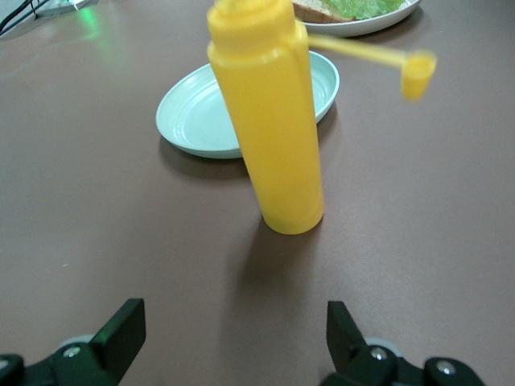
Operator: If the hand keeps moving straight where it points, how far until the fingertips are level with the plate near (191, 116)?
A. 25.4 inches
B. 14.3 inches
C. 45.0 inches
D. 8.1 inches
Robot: D
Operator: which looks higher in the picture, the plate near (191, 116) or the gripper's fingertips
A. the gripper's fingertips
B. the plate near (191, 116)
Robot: B
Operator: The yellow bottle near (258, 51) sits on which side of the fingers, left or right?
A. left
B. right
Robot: B
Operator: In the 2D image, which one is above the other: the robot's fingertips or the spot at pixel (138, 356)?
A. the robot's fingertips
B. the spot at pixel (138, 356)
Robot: A
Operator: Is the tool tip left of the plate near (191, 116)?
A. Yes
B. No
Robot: B
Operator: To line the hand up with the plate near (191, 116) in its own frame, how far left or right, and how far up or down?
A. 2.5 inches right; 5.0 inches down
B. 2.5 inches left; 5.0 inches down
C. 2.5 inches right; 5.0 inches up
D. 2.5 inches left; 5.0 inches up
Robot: D
